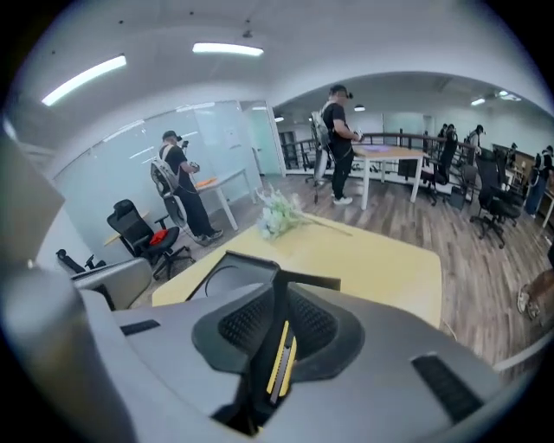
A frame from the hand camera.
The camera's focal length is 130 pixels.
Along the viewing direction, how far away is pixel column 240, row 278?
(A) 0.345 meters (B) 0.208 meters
B
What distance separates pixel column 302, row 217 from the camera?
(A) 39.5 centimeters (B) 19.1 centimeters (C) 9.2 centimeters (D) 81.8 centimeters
A
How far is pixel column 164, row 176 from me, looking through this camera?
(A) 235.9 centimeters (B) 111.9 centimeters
B
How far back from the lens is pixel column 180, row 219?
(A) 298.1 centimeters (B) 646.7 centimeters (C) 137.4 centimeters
C
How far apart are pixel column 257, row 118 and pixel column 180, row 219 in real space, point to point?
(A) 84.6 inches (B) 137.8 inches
B
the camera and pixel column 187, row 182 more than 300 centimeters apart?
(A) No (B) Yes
A
